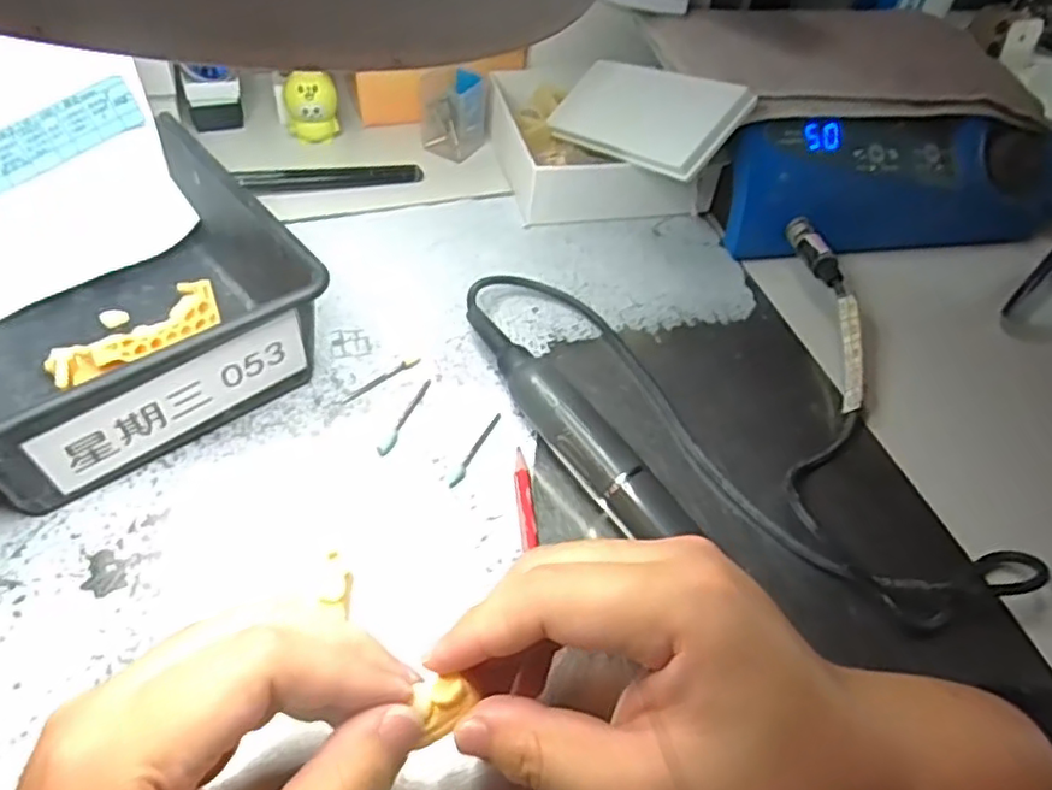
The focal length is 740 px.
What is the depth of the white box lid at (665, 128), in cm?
44.9
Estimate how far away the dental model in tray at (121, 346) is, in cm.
33.8
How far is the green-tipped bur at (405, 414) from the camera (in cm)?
35.8
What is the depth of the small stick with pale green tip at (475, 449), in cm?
34.9
